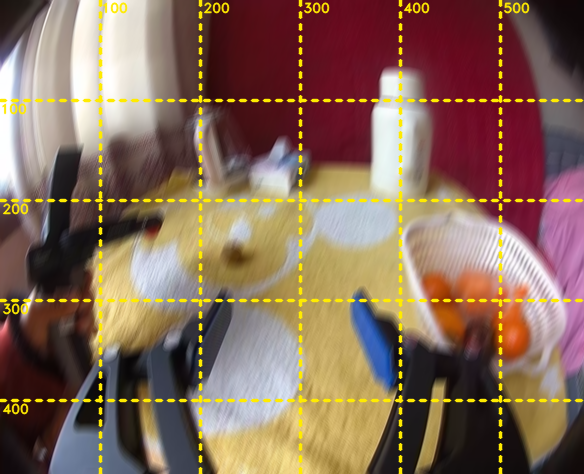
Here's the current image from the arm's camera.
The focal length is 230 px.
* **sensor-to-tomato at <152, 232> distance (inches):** 9.5
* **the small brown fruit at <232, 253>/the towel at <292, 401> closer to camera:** towel
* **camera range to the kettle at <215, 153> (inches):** 16.1
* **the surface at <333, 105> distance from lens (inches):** 31.7
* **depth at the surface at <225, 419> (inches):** 4.9
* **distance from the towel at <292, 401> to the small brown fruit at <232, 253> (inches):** 7.4
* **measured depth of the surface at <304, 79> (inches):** 31.3
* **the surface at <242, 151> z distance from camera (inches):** 19.4
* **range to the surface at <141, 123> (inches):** 24.8
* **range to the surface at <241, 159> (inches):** 19.7
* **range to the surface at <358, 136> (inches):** 32.3
